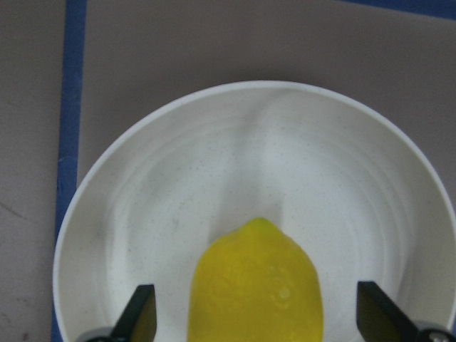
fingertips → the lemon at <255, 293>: 3.7 centimetres
